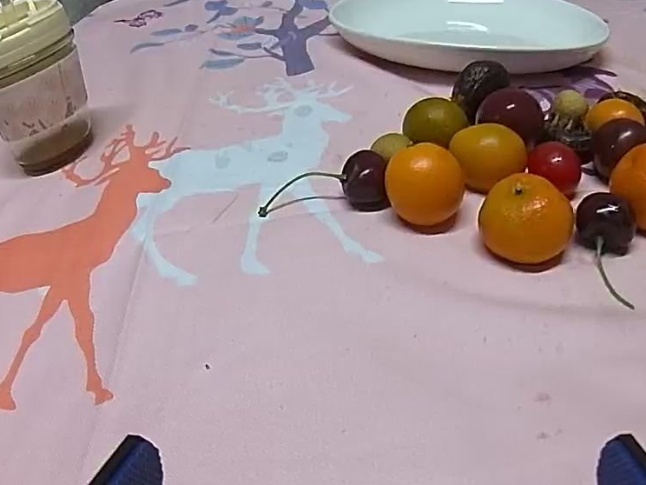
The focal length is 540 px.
In the camera image, which way should you not move to go from the jar toward the orange located at x=527, y=217, right or left?
left
Pushing the jar leftward: does that bring it nearer the image centre?
no
